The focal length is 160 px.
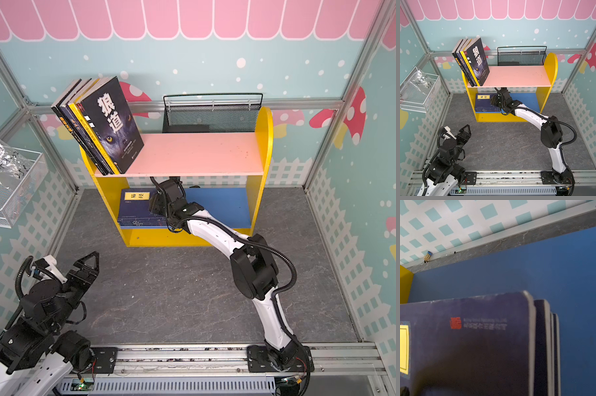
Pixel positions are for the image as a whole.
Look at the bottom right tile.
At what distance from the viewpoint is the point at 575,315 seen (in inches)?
5.15

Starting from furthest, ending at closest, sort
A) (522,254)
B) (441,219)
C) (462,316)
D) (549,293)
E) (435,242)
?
(435,242), (441,219), (522,254), (549,293), (462,316)

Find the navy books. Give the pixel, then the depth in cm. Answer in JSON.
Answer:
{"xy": [466, 367], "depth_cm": 6.9}

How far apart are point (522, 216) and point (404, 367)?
367 millimetres

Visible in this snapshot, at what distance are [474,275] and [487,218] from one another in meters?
0.248

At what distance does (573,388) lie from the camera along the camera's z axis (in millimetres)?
116

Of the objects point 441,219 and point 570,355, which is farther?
point 441,219

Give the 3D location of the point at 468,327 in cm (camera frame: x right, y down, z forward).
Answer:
(-1.3, 1.2, 6.9)

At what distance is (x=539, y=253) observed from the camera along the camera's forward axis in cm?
15.8

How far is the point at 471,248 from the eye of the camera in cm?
40.3

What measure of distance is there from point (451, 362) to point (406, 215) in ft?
1.362

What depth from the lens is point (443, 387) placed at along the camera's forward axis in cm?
7.4

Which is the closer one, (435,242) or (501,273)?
(501,273)

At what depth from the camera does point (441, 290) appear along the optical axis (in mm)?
191

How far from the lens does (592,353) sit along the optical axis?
12.0 cm

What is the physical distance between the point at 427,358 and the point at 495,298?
0.050 metres

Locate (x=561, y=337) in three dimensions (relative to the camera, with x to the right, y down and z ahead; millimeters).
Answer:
(43, 27, 129)

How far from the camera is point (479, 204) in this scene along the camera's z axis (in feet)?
1.140
